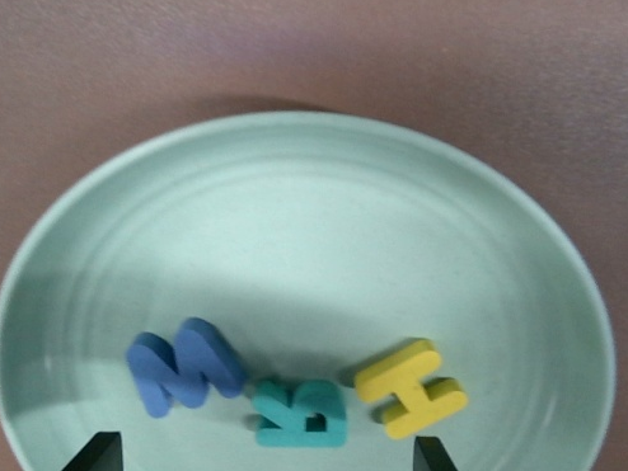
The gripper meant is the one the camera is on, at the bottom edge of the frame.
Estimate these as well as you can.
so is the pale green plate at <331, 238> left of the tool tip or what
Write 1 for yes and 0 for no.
0
